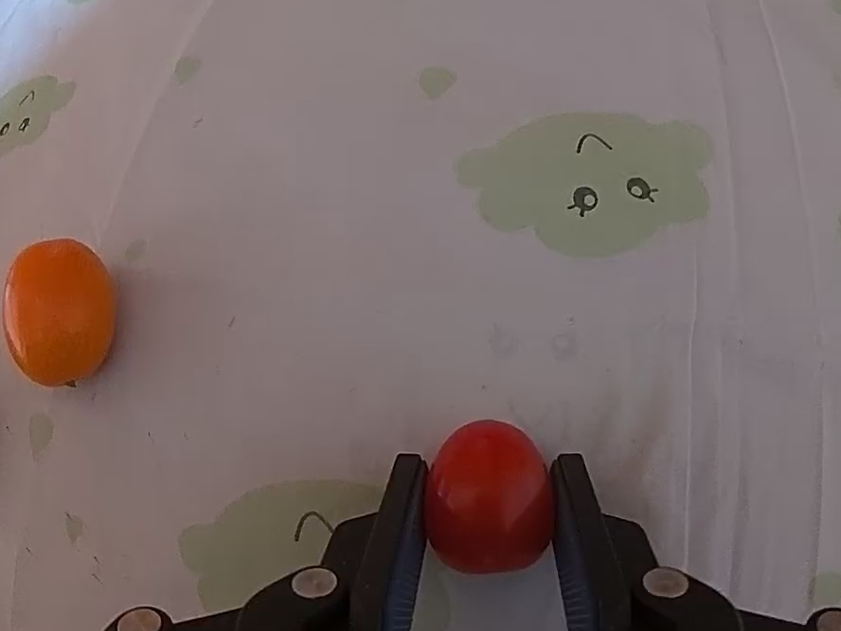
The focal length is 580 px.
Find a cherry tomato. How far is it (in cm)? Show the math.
Pixel: (487, 483)
Edges: (425, 496), (553, 496)
Span in pixels = 553 - 425 = 128 px
True span ≈ 2.4 cm
Distance = focal length * true span / span in pixels = 580 * 2.4 / 128 = 10.9 cm
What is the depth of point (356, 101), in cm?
16.1
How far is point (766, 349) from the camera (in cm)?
12.9
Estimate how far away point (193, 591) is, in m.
0.115
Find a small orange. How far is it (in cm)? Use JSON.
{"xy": [61, 295], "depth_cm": 11.8}
